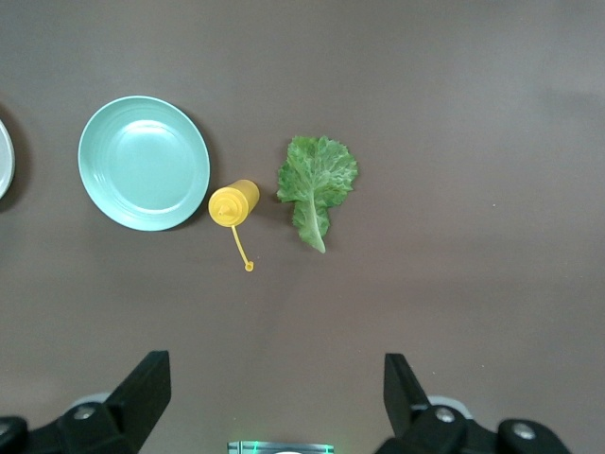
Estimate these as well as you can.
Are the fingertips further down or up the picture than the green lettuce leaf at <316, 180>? The fingertips are further down in the picture.
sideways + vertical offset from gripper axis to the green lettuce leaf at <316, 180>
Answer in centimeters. The gripper should go 3.1 cm to the right and 8.7 cm up.
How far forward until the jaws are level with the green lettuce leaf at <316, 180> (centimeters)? Roughly 39.6 cm ahead of the tips.
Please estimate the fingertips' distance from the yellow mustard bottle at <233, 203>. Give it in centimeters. 28.4 cm from the fingertips.
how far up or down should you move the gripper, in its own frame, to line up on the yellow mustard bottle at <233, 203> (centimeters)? It's 5.8 cm up.
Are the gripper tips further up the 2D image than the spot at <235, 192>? No.
